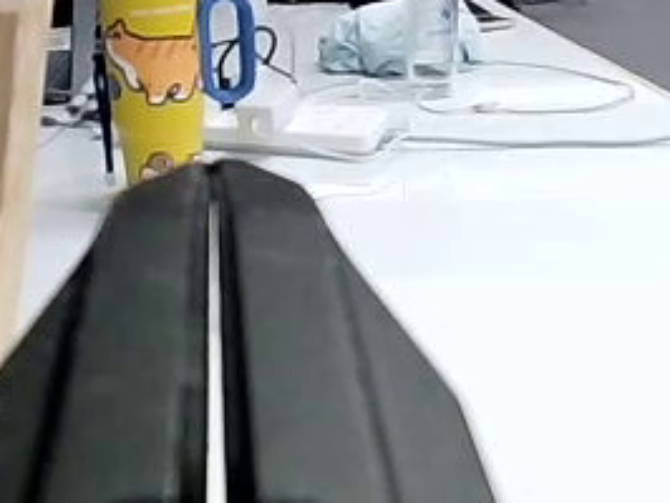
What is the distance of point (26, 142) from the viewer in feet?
0.639

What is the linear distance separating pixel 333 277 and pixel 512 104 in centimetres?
88.4

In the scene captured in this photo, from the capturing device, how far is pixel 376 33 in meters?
1.033

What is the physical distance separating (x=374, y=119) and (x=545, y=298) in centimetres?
33.0

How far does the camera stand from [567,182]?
0.695 m

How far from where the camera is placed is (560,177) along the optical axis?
70.8cm

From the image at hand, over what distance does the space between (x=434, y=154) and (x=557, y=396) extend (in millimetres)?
378

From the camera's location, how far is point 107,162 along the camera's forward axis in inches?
29.70

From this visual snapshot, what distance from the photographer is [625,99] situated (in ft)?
2.990

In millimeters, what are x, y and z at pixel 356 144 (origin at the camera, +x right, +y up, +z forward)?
(20, 104, 748)

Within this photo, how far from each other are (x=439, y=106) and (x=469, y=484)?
879 millimetres

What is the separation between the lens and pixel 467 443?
6.6 centimetres

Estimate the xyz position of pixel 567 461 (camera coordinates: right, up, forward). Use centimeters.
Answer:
(10.2, -9.3, 39.0)

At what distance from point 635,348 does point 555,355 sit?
0.143 ft

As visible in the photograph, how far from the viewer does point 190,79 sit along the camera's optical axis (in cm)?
61.2

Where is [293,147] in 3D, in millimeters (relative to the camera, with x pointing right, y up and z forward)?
(-40, 103, 754)

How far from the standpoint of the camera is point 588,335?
1.591 feet
